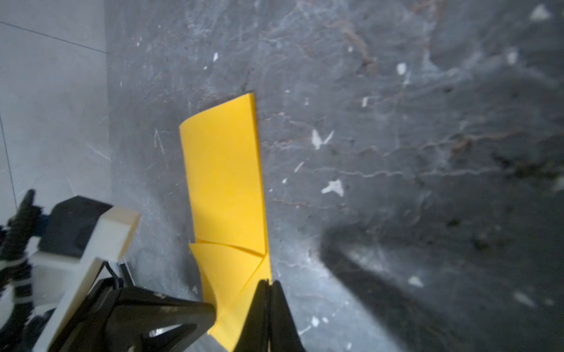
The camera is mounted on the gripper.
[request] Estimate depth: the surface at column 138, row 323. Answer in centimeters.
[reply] 15 centimeters
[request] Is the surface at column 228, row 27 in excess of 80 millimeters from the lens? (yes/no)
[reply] yes
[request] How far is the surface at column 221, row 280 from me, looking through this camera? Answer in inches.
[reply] 7 inches
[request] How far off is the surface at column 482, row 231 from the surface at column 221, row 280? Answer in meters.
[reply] 0.17 meters
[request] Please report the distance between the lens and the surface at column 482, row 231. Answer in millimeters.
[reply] 63 millimeters
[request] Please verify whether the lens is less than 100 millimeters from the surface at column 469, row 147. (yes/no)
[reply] yes
